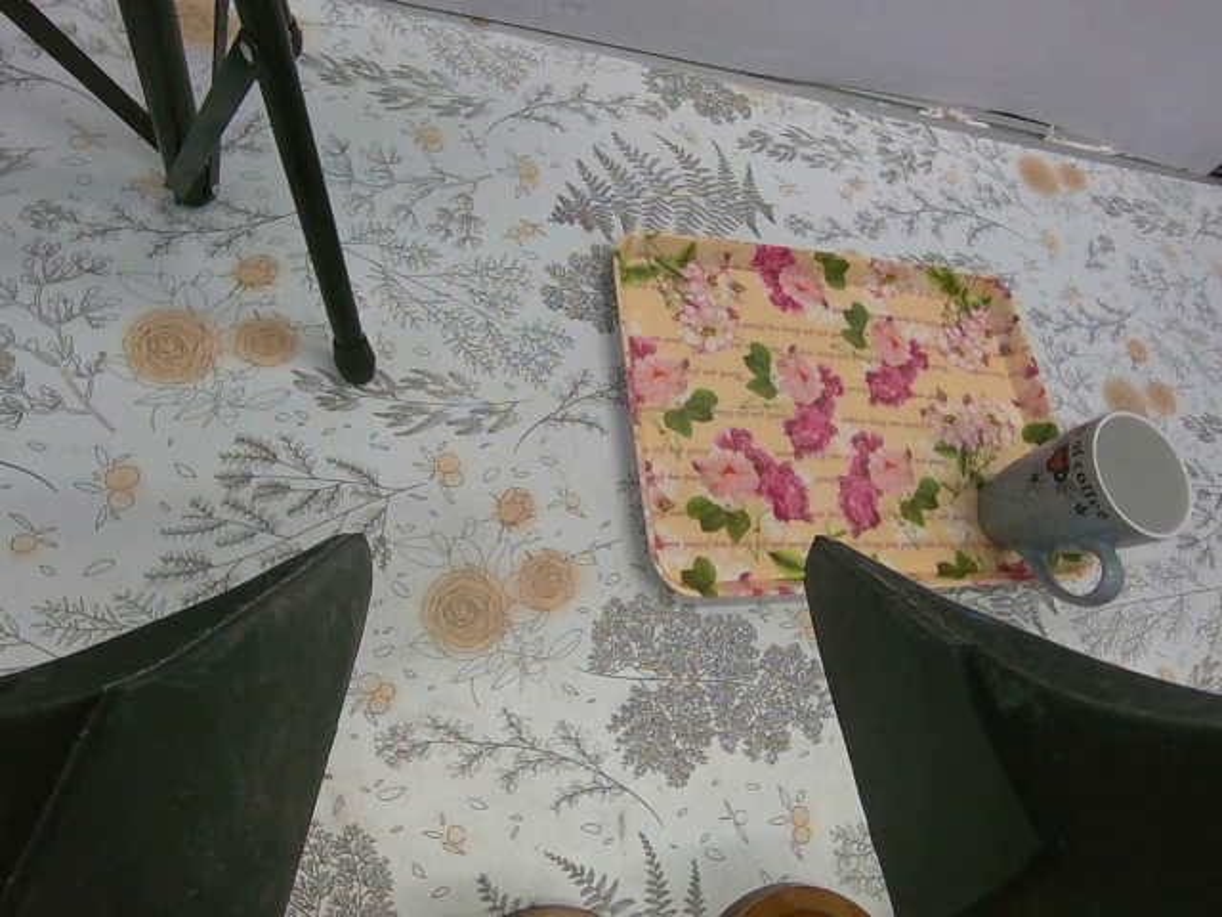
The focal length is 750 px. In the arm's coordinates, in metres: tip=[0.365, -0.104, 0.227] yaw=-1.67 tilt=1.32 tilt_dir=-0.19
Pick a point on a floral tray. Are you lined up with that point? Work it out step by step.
Floral tray: pixel (837, 396)
Going straight down, the gripper lands at: (439, 690)
Gap right in the image: about 0.217 m
Gap up in the image: about 0.179 m
Image right, in the arm's axes = (cos(yaw), sin(yaw)) = (cos(-1.67), sin(-1.67)) = (-0.099, -0.995)
Image up, in the arm's axes = (-sin(yaw), cos(yaw)) = (0.995, -0.099)
Move = gap right * image right + gap up * image up = 0.217 * (-0.099, -0.995) + 0.179 * (0.995, -0.099) = (0.157, -0.234) m
Target = tip + move = (0.365, -0.104) + (0.157, -0.234) = (0.522, -0.338) m
Distance to move = sqrt(0.157^2 + (-0.234)^2) = 0.282 m
Lined up (within 0.02 m)? 0.282 >= 0.02, so no
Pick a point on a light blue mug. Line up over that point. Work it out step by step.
Light blue mug: pixel (1104, 488)
Going straight down, the gripper lands at: (439, 690)
Gap right in the image: about 0.301 m
Gap up in the image: about 0.098 m
Image right, in the arm's axes = (cos(yaw), sin(yaw)) = (cos(-1.67), sin(-1.67)) = (-0.099, -0.995)
Image up, in the arm's axes = (-sin(yaw), cos(yaw)) = (0.995, -0.099)
Move = gap right * image right + gap up * image up = 0.301 * (-0.099, -0.995) + 0.098 * (0.995, -0.099) = (0.068, -0.309) m
Target = tip + move = (0.365, -0.104) + (0.068, -0.309) = (0.433, -0.413) m
Distance to move = sqrt(0.068^2 + (-0.309)^2) = 0.316 m
Already lined up (within 0.02 m)? 0.316 >= 0.02, so no
